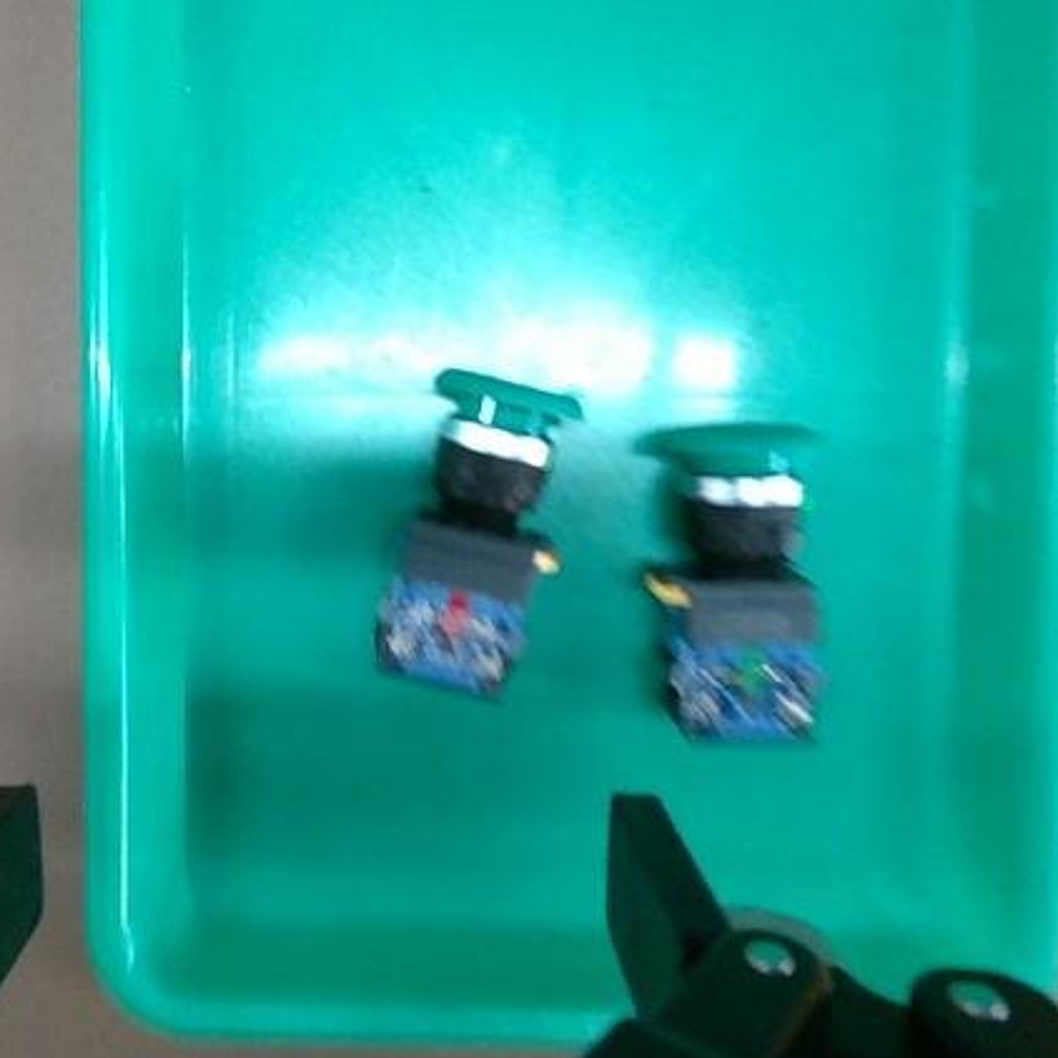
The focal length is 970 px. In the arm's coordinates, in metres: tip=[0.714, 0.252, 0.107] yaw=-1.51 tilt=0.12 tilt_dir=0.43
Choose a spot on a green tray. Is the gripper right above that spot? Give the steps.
Green tray: pixel (678, 141)
Where the gripper would land: (372, 675)
Error right in the picture: about 0.086 m
Error up in the picture: about 0.145 m
Picture right, in the arm's axes = (cos(yaw), sin(yaw)) = (cos(-1.51), sin(-1.51)) = (0.061, -0.998)
Picture up, in the arm's axes = (-sin(yaw), cos(yaw)) = (0.998, 0.061)
Move = error right * picture right + error up * picture up = 0.086 * (0.061, -0.998) + 0.145 * (0.998, 0.061) = (0.150, -0.077) m
Target = tip + move = (0.714, 0.252) + (0.150, -0.077) = (0.864, 0.175) m
Distance to move = sqrt(0.150^2 + (-0.077)^2) = 0.169 m
Lined up (within 0.02 m)? 0.169 >= 0.02, so no
